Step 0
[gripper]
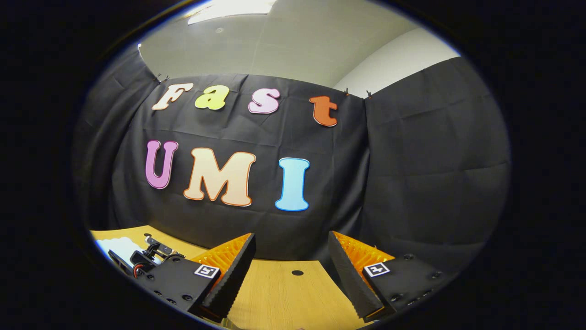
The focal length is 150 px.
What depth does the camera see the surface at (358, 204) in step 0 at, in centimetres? 81.1
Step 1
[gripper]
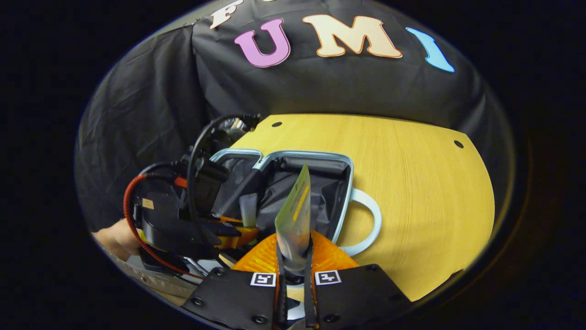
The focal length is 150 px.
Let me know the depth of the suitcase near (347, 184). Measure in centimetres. 30.4
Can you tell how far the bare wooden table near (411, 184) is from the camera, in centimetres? 30.7
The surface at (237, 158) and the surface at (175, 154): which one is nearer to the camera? surface at (237, 158)
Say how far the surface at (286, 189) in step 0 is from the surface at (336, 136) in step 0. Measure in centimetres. 46.7
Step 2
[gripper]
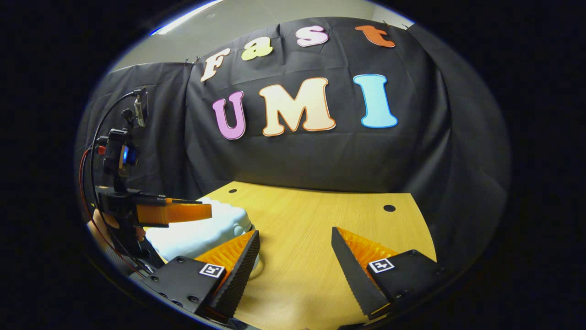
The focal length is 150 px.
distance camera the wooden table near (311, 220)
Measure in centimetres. 53.8
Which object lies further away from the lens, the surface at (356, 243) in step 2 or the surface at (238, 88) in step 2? surface at (238, 88) in step 2
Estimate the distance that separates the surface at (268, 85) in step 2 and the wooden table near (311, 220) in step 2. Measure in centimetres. 75.9
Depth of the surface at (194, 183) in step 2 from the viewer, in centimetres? 104.6
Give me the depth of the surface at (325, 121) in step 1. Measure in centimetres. 64.4
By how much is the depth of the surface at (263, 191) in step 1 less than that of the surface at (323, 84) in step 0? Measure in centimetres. 150.1
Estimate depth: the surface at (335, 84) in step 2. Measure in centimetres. 56.2
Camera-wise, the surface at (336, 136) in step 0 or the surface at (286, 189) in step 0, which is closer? surface at (286, 189) in step 0
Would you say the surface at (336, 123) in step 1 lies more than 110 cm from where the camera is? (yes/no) No
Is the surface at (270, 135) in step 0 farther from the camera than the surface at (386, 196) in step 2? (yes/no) Yes
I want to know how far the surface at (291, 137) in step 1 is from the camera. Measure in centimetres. 60.3
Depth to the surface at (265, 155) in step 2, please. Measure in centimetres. 79.1
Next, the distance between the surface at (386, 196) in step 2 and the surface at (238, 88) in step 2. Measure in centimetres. 105.7
